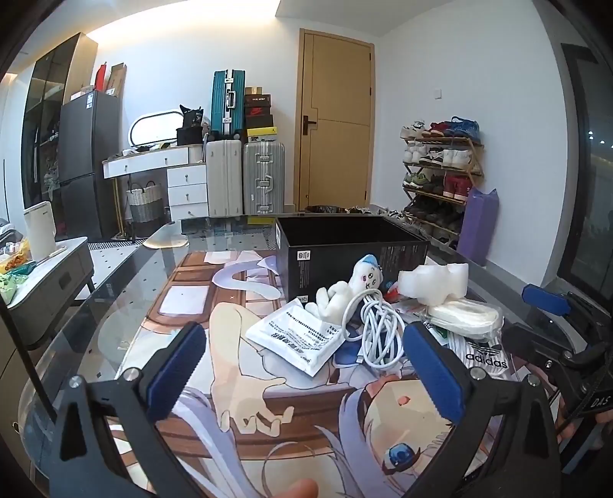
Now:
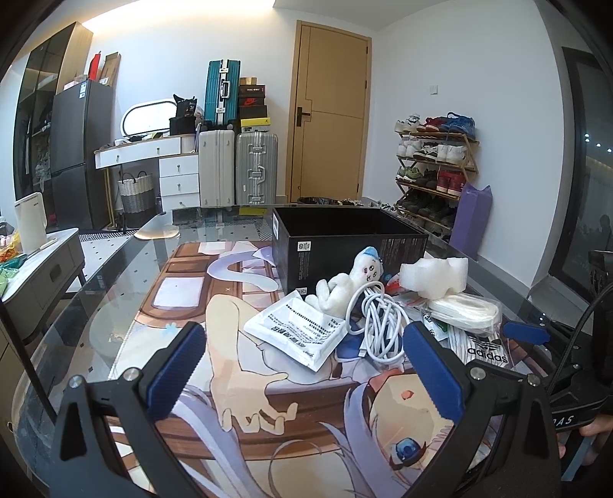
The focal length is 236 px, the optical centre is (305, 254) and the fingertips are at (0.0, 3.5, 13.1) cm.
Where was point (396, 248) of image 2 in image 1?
[396, 255]
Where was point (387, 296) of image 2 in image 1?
[386, 303]
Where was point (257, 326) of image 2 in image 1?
[258, 332]
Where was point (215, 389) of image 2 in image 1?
[215, 392]
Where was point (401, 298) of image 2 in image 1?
[401, 305]
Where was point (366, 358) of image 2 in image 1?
[363, 364]
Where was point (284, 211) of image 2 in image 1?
[285, 221]
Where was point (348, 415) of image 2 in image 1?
[342, 419]
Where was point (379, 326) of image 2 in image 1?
[376, 332]
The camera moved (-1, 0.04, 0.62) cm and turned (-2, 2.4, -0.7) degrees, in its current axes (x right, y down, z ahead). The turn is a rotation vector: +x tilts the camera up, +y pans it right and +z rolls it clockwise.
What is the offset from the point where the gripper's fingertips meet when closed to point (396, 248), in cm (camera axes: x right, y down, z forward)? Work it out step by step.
In image 1: (396, 255)
Lens distortion: small
With the camera's turn undone = (396, 255) rotated by (2, -2.4, 0.7) degrees = (385, 248)
Parallax in x = 385 - 396 = -11 px
Pixels from centre = 385 - 305 = 80 px
Depth = (focal length × move right - pixels from centre × move ahead) / parallax = (236 × (-1) - 80 × 0.62) / (-11) = (-236 - 49.6) / (-11) = -285.6 / (-11) = 26.0 cm
Right of the camera ≈ 10.7 cm
Down from the camera ≈ -0.7 cm
Offset = (right, down, depth) - fingertips = (10.7, -0.7, 26.0) - (0.0, 3.5, 13.1) = (10.7, -4.2, 12.9) cm
Would closing now pinch that exact spot? no
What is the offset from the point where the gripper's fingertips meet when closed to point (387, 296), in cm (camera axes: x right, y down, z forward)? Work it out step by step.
In image 1: (386, 303)
Lens distortion: small
With the camera's turn undone = (386, 303) rotated by (2, -2.4, 0.7) degrees = (374, 295)
Parallax in x = 374 - 387 = -13 px
Pixels from centre = 374 - 305 = 69 px
Depth = (focal length × move right - pixels from centre × move ahead) / parallax = (236 × (-1) - 69 × 0.62) / (-13) = (-236 - 42.78) / (-13) = -278.78 / (-13) = 21.4 cm
Right of the camera ≈ 8.0 cm
Down from the camera ≈ 4.0 cm
Offset = (right, down, depth) - fingertips = (8.0, 4.0, 21.4) - (0.0, 3.5, 13.1) = (8.0, 0.5, 8.3) cm
Would closing now pinch that exact spot? no
